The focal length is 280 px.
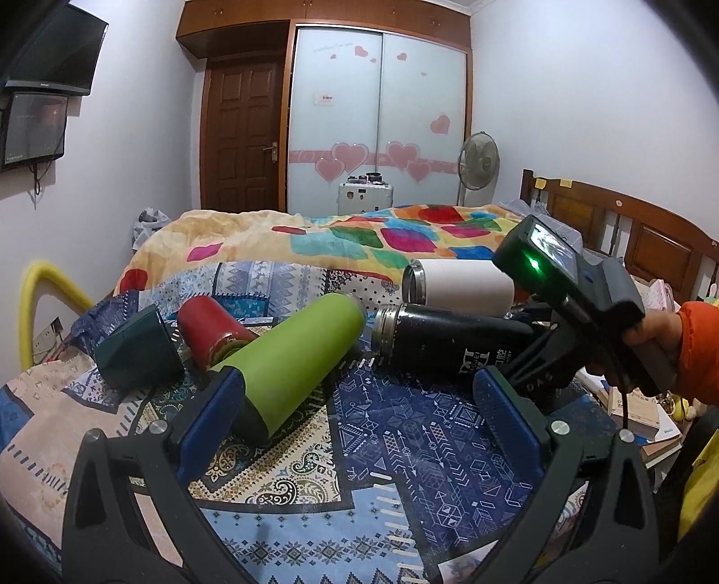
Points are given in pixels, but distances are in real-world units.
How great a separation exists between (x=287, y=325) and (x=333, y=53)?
2.30m

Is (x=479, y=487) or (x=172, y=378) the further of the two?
(x=172, y=378)

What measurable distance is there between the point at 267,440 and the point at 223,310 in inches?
6.01

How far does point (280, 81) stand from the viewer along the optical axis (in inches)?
79.71

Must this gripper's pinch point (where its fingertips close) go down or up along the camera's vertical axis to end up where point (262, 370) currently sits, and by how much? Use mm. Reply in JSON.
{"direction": "down", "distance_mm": 20}

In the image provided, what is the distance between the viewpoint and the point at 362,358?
0.28 meters

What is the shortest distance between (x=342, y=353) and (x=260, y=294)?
305 mm

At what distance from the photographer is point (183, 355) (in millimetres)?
258

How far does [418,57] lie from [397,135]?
78.5cm

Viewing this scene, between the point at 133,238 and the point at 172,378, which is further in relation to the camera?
the point at 133,238

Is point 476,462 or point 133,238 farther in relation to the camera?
point 133,238

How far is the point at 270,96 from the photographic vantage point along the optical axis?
2078 millimetres

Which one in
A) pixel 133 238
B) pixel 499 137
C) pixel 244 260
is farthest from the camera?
pixel 499 137

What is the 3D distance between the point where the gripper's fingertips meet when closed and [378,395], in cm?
11.9

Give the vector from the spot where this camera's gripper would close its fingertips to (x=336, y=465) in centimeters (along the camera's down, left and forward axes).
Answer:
(8.7, 1.6, 3.3)

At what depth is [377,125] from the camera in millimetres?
1886

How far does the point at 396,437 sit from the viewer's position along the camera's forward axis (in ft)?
0.61

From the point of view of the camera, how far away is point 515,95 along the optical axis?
52.71 inches

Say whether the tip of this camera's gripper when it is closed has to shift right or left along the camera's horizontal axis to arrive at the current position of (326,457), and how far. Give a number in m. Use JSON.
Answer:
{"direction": "left", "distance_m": 0.024}

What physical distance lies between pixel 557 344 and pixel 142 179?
2188mm

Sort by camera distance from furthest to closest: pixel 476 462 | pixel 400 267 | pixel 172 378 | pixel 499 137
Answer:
pixel 499 137, pixel 400 267, pixel 172 378, pixel 476 462

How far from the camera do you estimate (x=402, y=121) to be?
1894 mm

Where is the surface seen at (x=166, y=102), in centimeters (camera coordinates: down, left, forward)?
(-151.0, 156.2, 142.4)

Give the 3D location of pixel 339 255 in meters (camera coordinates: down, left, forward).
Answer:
(-0.075, 0.045, 0.609)

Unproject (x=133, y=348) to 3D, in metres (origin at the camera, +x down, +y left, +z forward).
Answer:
(0.054, 0.206, 0.184)

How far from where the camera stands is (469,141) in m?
1.54

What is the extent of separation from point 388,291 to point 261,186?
2359 mm
